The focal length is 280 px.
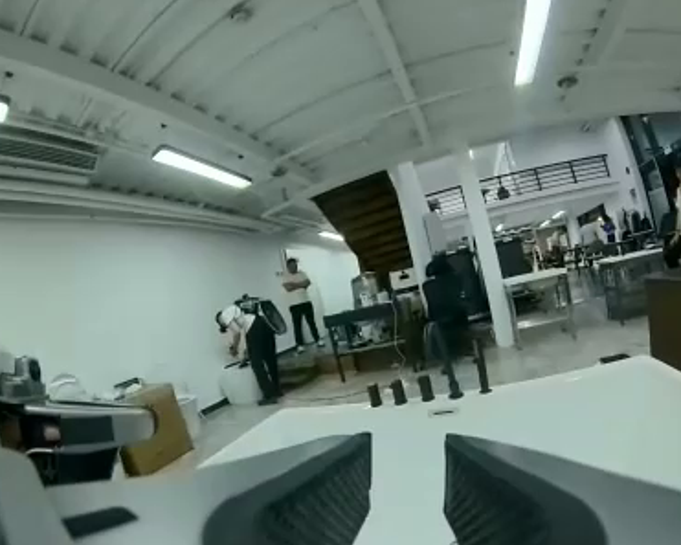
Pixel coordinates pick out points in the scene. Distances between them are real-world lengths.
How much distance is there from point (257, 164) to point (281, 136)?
60.6 centimetres

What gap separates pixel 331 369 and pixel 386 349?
945 millimetres

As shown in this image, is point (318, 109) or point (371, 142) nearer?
point (318, 109)

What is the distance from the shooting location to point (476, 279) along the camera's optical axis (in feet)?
11.477

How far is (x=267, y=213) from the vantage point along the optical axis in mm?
4436

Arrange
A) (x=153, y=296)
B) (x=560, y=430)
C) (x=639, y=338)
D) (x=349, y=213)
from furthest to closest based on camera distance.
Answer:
1. (x=349, y=213)
2. (x=153, y=296)
3. (x=639, y=338)
4. (x=560, y=430)

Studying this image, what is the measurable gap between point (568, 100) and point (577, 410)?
13.158ft

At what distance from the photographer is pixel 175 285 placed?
365.5 cm

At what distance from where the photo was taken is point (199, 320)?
3822 mm

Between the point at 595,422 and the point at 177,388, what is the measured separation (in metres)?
4.041

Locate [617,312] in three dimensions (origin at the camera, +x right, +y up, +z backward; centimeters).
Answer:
(334.5, -42.9, -231.7)

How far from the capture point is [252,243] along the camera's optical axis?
16.770ft

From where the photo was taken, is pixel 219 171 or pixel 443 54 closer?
pixel 443 54

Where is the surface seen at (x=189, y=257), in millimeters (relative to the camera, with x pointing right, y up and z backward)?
(-2188, 235, -3960)

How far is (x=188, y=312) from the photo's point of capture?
371.1 centimetres

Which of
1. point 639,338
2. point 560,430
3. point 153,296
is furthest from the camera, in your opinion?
point 153,296

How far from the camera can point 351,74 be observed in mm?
2303

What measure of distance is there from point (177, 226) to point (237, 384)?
7.727 ft

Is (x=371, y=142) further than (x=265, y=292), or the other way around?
(x=265, y=292)

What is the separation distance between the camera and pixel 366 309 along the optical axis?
3.361 metres

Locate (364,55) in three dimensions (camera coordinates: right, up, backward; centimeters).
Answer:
(12.3, 185.0, -208.4)

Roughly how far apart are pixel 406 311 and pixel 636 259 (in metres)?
2.913

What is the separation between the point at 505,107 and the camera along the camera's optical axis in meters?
2.876
